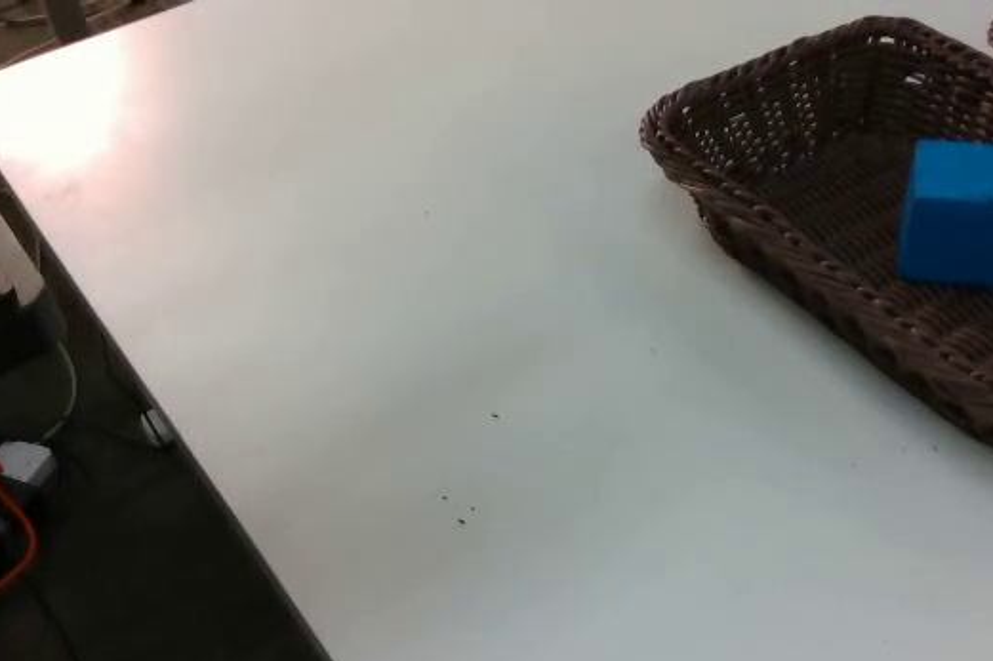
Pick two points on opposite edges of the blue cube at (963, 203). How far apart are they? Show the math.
True span ≈ 6.8 cm
Edges: (957, 285), (969, 144)
Apparent span = √((969 - 957)² + (285 - 144)²) = 142 px
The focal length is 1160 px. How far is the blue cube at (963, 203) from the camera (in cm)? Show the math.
Depth = focal length · true span / apparent span = 1160 · 6.8 / 142 = 55.5 cm
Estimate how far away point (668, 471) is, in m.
0.535
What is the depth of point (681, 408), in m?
0.562
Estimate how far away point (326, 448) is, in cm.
56.4
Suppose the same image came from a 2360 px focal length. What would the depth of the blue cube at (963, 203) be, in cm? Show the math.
Depth = focal length · true span / apparent span = 2360 · 6.8 / 142 = 113.0 cm
